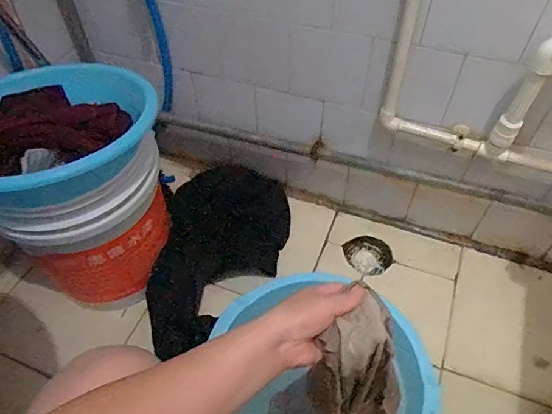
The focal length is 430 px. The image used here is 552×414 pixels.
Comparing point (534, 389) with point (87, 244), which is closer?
point (87, 244)

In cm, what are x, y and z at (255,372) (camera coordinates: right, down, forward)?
(-1.8, 14.7, 38.4)

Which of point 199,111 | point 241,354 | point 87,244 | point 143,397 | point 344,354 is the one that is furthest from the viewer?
point 199,111

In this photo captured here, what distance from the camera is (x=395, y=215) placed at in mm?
1026

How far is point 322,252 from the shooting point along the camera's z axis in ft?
3.294

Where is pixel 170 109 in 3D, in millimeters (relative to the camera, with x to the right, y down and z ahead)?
(-248, -230, 1017)

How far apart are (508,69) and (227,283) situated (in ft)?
2.205

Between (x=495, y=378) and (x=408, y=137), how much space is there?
48.8 cm

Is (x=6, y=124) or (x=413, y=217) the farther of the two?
(x=413, y=217)

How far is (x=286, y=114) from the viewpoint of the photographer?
0.923 m

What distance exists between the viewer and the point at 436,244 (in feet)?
3.302

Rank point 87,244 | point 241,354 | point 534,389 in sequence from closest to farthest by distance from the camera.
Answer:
point 241,354 < point 87,244 < point 534,389

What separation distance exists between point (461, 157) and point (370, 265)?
1.025ft

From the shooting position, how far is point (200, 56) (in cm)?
90.6

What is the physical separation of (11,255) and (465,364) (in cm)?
83.3

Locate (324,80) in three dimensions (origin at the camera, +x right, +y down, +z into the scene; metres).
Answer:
(0.094, -0.244, 0.833)

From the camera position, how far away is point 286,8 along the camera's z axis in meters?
0.787

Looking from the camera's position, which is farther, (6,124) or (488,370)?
(488,370)

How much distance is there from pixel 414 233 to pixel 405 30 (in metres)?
0.504

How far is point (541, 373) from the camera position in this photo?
32.36 inches

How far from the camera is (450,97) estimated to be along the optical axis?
74.7 centimetres

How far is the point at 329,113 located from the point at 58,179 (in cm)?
52.4

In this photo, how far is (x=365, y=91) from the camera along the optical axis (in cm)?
83.1
